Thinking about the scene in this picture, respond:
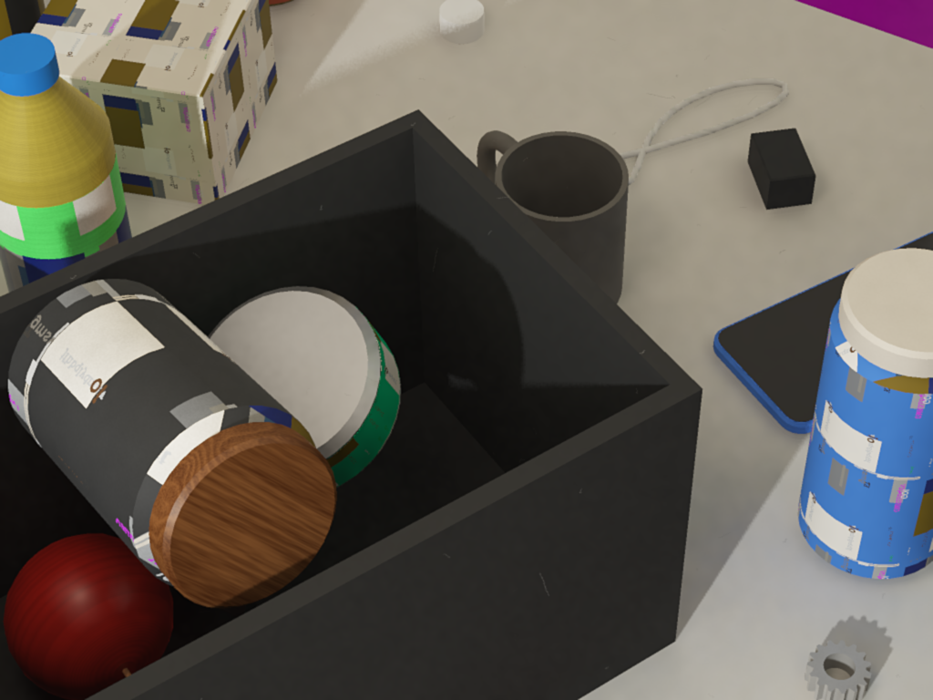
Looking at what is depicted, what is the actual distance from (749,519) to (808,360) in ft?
0.329

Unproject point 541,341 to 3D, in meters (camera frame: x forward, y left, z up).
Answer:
(0.851, -0.032, 0.004)

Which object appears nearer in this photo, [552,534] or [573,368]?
[552,534]

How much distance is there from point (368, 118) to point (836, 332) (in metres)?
0.388

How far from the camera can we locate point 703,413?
980 millimetres

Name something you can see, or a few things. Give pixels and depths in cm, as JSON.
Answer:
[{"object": "bottle", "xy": [52, 167], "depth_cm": 93.1}, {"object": "block", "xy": [781, 169], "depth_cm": 106.6}]

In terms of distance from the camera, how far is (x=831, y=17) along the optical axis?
118.8 centimetres

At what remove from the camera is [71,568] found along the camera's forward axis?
829 millimetres

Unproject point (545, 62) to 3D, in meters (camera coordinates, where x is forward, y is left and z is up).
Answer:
(1.164, -0.046, 0.168)

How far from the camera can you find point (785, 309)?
101.5 cm

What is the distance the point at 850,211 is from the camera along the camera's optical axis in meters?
1.075

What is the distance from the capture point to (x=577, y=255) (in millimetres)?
981

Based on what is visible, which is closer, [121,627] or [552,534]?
[552,534]

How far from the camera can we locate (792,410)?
0.969 metres

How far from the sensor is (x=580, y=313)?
80.6 centimetres

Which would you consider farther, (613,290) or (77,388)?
(613,290)

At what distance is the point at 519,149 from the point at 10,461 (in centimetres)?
30.5

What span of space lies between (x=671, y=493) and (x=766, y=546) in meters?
0.139
